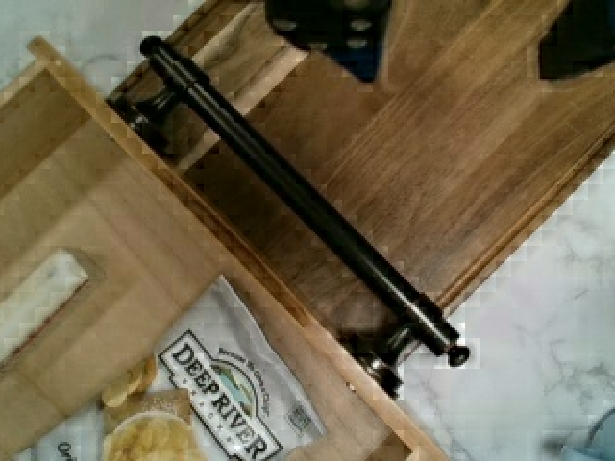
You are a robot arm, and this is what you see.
**Distance of the point at (485, 425) relative to the small pale block at (8, 317) (centimeters)?**
From the small pale block at (8, 317) to the point at (485, 425) it is 34.7 cm.

**What is the distance between the camera and the long black bar handle at (302, 196) (centimeters)?**
From the viewpoint of this photo, the long black bar handle at (302, 196) is 38.9 cm away.

**Let me know the depth of the chip bag at (216, 394). (Unit: centimeters)**
From the lens, the chip bag at (216, 394) is about 40.1 cm away.

**i need the depth for the darker walnut tray at (464, 164)
(Unit: centimeters)**
From the viewpoint of this photo, the darker walnut tray at (464, 164) is 45.2 cm away.

